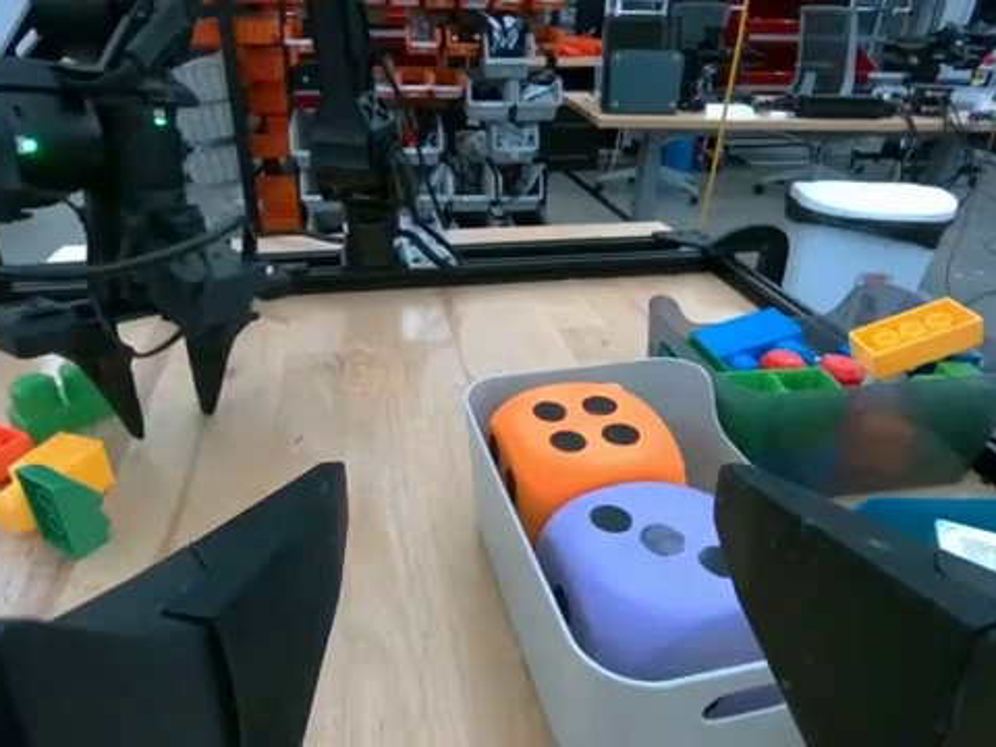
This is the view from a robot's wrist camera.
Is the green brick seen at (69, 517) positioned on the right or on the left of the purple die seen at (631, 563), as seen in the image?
Left.

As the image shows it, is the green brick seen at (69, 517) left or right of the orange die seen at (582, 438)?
Left.

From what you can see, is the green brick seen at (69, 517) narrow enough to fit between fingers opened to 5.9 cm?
Yes.

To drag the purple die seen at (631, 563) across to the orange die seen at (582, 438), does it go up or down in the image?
Up.

